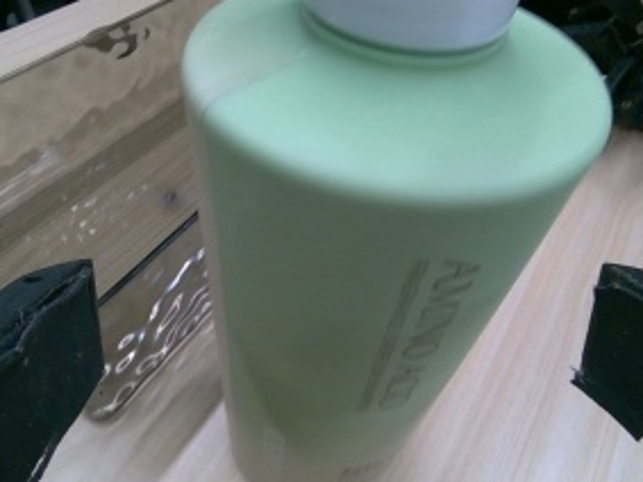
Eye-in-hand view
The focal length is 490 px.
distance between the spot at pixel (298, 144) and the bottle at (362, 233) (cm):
1.7
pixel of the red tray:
no red tray visible
